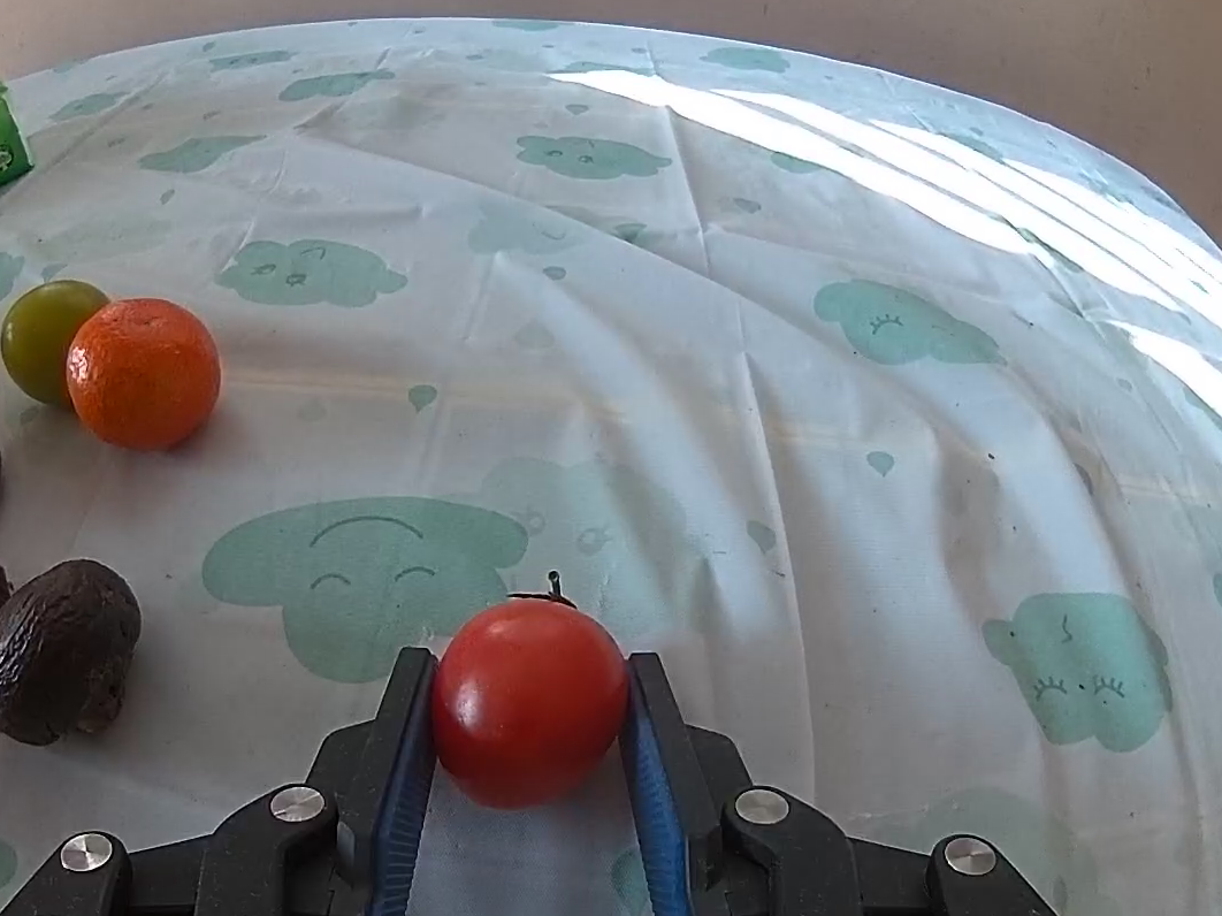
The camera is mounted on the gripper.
Is the red tomato near (532, 676) small enough across to fit a 2 cm opening?
no

Need depth of the dark fruit near (52, 661) from the camera. Answer in centimetres.
I'd say 9.7 cm.

What is the Euclidean distance between the green tomato near (46, 318) and the dark fruit near (52, 661), in centimetres?
~10.8 cm

